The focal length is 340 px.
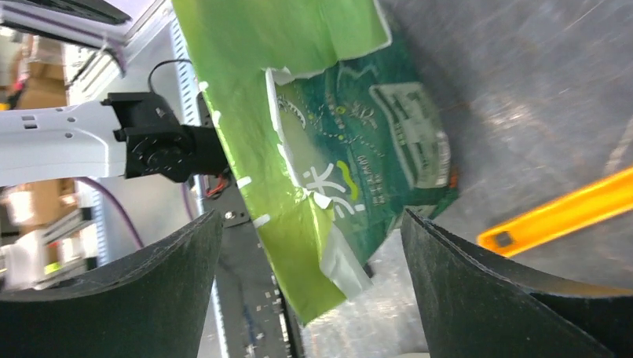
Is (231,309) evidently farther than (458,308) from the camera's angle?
Yes

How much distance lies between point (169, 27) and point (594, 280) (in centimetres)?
62.9

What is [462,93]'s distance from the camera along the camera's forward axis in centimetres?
28.3

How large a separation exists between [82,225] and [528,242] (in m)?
0.827

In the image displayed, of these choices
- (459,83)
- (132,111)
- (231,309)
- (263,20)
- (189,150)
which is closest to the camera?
(263,20)

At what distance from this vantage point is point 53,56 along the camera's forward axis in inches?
32.55

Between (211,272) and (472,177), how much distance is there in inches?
8.90

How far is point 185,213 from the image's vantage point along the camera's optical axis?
20.56 inches

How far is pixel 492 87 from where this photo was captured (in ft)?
0.886

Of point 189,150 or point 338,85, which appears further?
point 189,150

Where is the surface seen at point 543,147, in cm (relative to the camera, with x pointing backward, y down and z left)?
(-24.9, -2.3, -16.8)

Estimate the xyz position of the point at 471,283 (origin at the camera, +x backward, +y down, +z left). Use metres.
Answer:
(-0.084, 0.026, -0.039)

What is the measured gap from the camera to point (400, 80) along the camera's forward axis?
0.789ft

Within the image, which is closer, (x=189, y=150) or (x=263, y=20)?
(x=263, y=20)

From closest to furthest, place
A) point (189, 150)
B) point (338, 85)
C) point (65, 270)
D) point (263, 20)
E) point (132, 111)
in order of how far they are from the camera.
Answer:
point (263, 20) → point (338, 85) → point (132, 111) → point (189, 150) → point (65, 270)

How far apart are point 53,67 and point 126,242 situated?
2345 mm

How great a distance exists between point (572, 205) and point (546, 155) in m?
0.043

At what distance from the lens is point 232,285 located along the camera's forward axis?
453 mm

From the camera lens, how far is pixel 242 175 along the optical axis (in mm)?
146

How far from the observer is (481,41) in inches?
10.81

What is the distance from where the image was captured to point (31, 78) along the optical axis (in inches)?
88.90

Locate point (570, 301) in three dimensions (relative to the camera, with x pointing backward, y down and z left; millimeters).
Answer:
(-52, 19, -39)

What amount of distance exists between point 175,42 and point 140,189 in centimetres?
26.7
